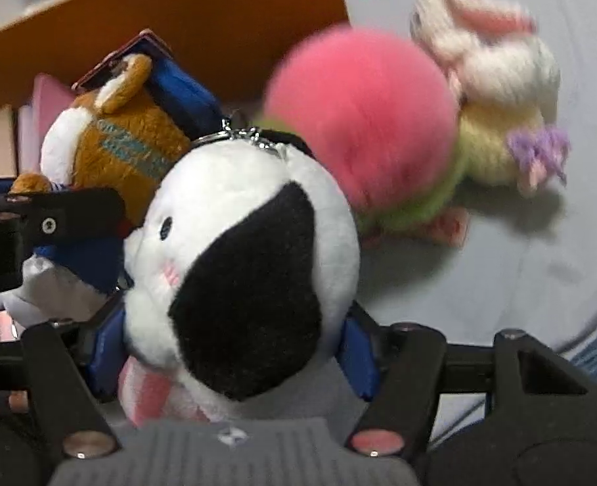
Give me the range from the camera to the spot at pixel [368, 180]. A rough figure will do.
roughly 7 inches
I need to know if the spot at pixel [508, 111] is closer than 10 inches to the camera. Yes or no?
yes
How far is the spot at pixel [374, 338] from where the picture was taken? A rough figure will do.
roughly 4 inches
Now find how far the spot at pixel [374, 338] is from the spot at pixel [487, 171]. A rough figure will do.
roughly 6 inches
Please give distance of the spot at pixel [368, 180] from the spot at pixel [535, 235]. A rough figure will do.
roughly 4 inches
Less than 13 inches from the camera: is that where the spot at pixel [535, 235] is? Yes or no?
yes
